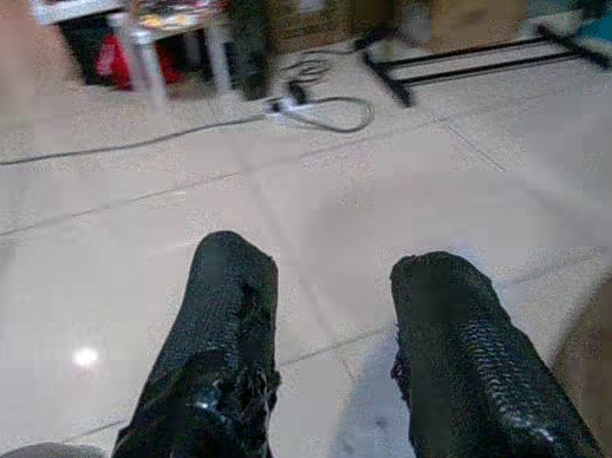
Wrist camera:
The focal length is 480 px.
Okay, how far behind the surface at (x=299, y=318) does the surface at (x=260, y=112) sit?
Options: 24.5 cm | 5.3 cm | 52.7 cm | 11.4 cm
52.7 cm
In the actual world, the surface at (x=321, y=155) is how far from the surface at (x=69, y=218)?
Options: 91.1 cm | 40.0 cm | 60.4 cm
60.4 cm
How far away from the viewer does the surface at (x=223, y=210) sit?
Options: 50.1 cm | 105.3 cm | 23.9 cm | 11.4 cm
105.3 cm
How much is the distance from the surface at (x=260, y=112) to the surface at (x=299, y=318)?
Options: 115.1 cm | 72.7 cm
72.7 cm
Can you tell how far the surface at (x=69, y=218) is from the camera?
Options: 68.7 cm | 107.5 cm | 43.9 cm
107.5 cm
